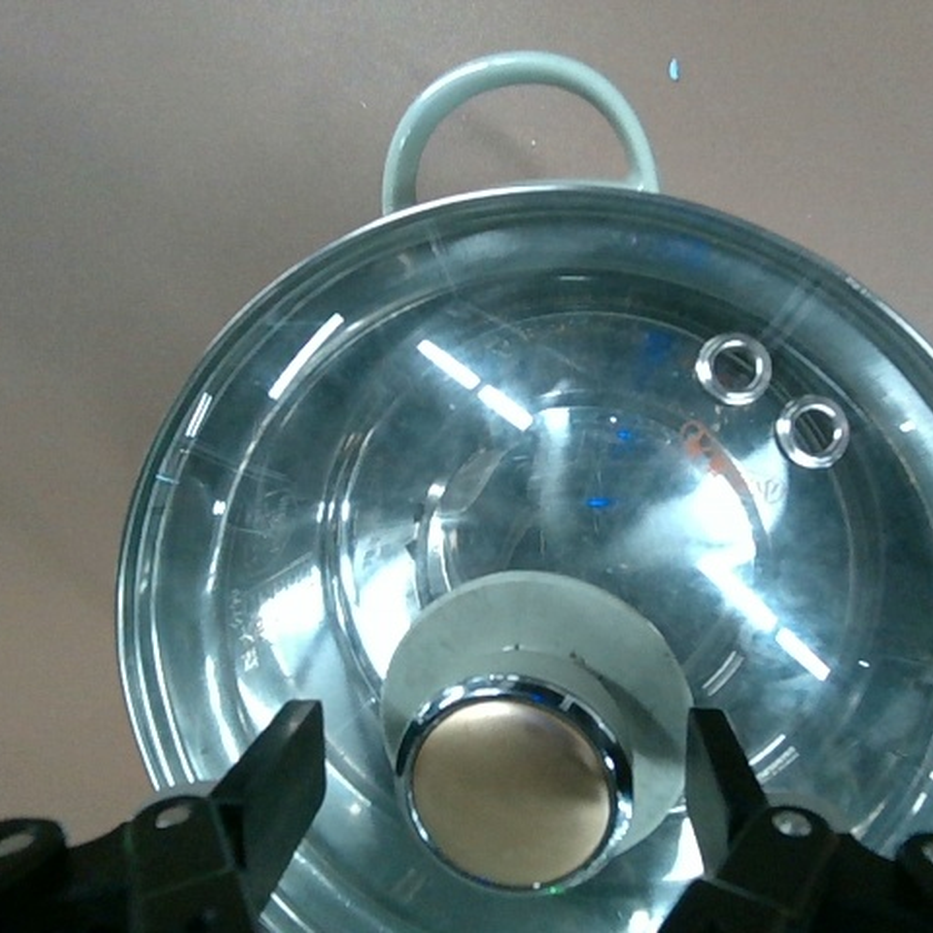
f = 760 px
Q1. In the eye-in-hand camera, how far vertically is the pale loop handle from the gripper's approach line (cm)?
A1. 15.8 cm up.

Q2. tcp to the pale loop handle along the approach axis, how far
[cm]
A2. 2.9 cm.

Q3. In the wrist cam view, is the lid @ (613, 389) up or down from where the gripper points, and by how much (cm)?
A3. 8.2 cm up.

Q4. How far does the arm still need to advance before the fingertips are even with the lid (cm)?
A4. 6.8 cm.

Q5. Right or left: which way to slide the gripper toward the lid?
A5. Right.

